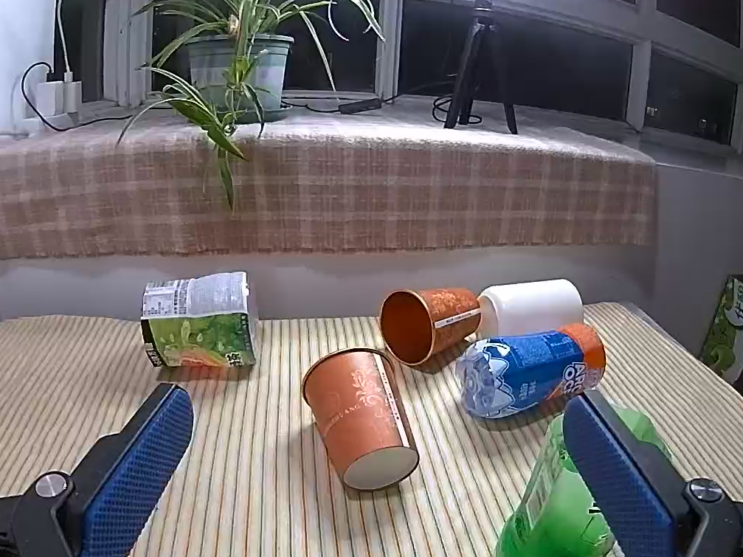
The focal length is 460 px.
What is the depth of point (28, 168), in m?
0.41
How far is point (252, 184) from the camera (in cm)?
47.5
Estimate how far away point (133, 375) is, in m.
0.37
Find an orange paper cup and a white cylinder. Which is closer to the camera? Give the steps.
Orange paper cup: pixel (349, 390), depth ~ 29.7 cm
White cylinder: pixel (517, 307), depth ~ 41.9 cm
Comparison: 29.7 < 41.9
Closer: orange paper cup
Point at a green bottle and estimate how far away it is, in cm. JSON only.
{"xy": [558, 540], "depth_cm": 17.5}
